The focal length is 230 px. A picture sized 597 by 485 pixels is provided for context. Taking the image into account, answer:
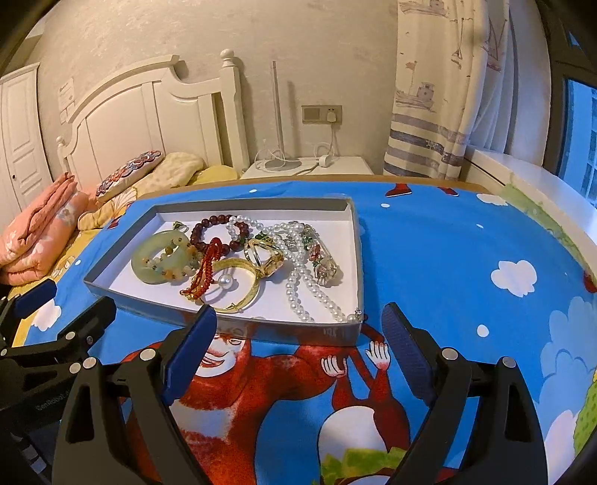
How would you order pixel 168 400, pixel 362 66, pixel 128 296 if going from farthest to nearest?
1. pixel 362 66
2. pixel 128 296
3. pixel 168 400

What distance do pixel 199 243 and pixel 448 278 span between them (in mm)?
267

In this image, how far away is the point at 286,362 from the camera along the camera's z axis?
14.7 cm

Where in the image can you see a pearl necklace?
(299, 278)

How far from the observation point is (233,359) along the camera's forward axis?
149 mm

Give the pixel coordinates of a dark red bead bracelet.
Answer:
(203,226)

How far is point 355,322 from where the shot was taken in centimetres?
13.3

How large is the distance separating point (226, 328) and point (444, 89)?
817mm

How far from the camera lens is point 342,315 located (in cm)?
17.0

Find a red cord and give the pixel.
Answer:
[206,266]

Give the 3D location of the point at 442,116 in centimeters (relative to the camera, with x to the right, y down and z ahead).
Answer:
(44.6, -40.7, 53.6)

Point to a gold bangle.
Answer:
(239, 265)

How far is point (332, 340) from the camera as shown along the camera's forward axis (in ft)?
0.482

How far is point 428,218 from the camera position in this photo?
0.276 metres

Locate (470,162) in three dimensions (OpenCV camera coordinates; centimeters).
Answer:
(44.2, -21.9, 44.7)

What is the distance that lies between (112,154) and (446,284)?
5.255 ft

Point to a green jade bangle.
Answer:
(143, 263)

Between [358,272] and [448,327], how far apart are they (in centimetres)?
9.2

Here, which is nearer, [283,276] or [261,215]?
[283,276]

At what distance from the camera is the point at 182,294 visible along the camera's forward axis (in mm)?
197

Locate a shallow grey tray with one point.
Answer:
(356,262)

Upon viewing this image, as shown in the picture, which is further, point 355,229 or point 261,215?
point 261,215

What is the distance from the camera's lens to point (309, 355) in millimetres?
150
